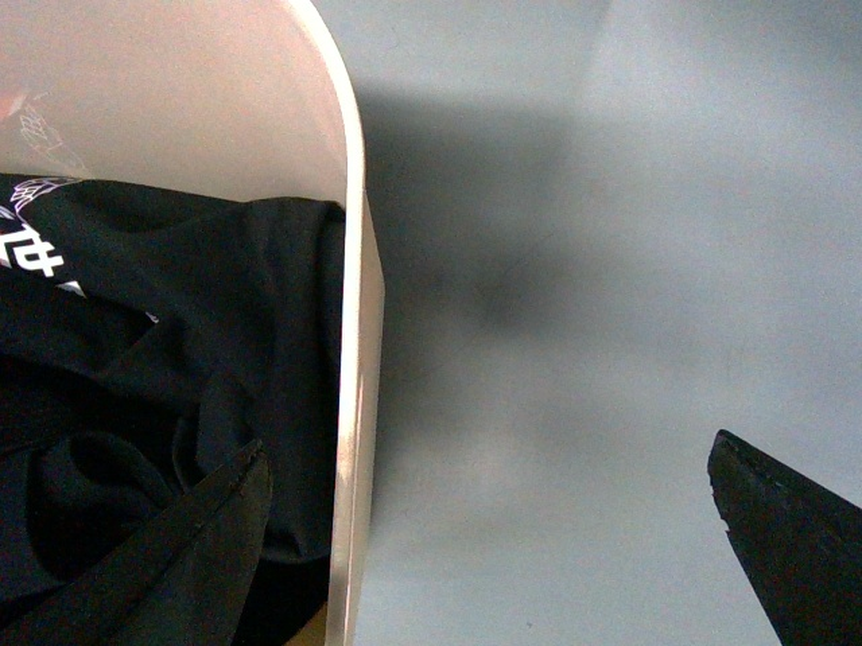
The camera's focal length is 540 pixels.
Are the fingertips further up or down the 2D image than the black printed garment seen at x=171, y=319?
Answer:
down
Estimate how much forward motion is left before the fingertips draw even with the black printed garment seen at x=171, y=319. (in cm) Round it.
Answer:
15
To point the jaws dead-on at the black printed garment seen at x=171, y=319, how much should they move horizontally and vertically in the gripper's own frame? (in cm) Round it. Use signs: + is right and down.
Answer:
(-14, 6)
